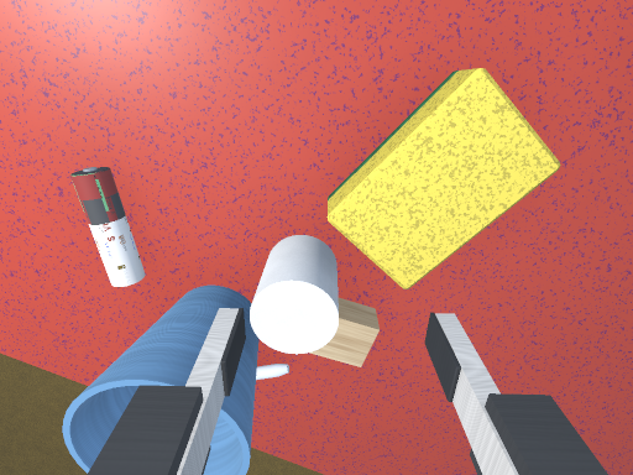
Between the cup located at (171, 366) and the block located at (351, 334), the more distant from the lens is the block.
The depth at the cylinder located at (297, 296) is 0.156 meters.
Measured from the camera, the battery located at (109, 225) is 0.183 meters away.
As the crow flies, the battery located at (109, 225) to the cylinder located at (297, 296) is 0.109 meters.
The 3D distance between the sponge located at (440, 177) and pixel (628, 276) comes to 0.147 meters.
